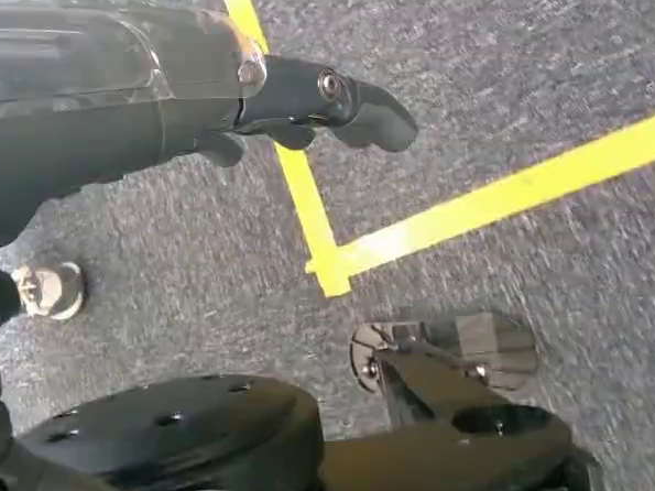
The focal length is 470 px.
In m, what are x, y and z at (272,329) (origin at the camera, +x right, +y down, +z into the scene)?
(-0.055, 0.083, 0.464)

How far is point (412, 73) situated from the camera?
0.384 meters

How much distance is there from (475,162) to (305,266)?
17.7cm

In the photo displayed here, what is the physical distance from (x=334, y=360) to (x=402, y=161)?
7.33 inches

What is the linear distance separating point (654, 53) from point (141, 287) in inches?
21.04

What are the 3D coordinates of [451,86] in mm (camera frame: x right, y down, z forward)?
(96, -124, 368)

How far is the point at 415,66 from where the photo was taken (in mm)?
382

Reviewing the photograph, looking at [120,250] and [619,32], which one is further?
[120,250]

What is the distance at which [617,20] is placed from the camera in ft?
1.020

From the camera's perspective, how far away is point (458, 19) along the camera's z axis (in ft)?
1.192

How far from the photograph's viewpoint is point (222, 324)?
498 mm

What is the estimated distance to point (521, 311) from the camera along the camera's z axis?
34.7 centimetres

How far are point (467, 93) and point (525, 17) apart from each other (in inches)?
2.49

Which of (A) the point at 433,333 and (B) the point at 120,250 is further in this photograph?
(B) the point at 120,250

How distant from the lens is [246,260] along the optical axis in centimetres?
47.9

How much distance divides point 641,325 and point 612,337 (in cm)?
1.9

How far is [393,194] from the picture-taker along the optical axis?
39.6 cm

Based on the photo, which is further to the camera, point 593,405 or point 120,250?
point 120,250

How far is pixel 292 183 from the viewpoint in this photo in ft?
1.468

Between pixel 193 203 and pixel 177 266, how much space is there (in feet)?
0.250

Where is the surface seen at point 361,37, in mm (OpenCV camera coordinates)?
(29, -178, 406)
